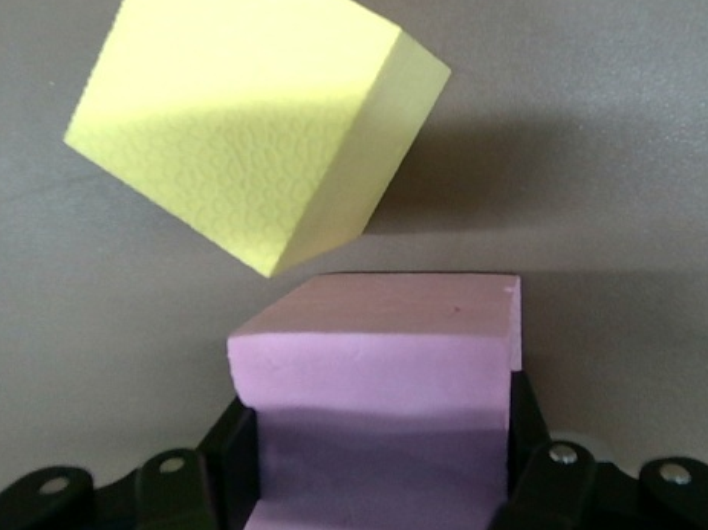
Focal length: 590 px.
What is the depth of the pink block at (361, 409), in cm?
13.5
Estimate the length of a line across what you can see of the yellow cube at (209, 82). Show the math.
Actual size ≈ 8.0 cm
Endpoints: (112, 29), (388, 181)
Size in pixels = √((388 − 112)² + (181 − 29)²) = 315 px
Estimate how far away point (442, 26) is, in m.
0.177
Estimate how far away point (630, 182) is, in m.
0.169
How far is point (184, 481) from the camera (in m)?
0.105
